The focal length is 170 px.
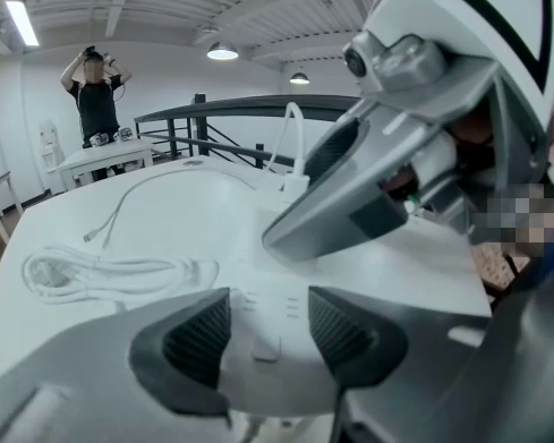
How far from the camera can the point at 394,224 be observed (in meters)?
0.086

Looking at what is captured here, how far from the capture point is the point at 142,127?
2.130m

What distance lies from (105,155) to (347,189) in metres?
1.131

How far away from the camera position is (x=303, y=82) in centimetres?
328.4

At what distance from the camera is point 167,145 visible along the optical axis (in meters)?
2.527

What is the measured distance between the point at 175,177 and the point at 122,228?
21.7 cm

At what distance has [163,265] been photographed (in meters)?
0.146

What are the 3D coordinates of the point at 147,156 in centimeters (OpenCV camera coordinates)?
(-76.4, -37.4, 80.2)

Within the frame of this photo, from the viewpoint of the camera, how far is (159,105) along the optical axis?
7.371 ft

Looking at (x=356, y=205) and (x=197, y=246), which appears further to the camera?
(x=197, y=246)

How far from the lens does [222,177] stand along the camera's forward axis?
388mm

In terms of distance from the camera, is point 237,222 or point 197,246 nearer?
point 197,246

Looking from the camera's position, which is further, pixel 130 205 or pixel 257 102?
pixel 257 102

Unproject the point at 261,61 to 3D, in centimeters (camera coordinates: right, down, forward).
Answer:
(-32.5, -414.1, 333.4)

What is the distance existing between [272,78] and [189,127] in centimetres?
335.5

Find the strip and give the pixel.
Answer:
(272, 365)

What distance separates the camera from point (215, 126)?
3.306 metres

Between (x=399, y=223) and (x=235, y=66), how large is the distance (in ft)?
15.226
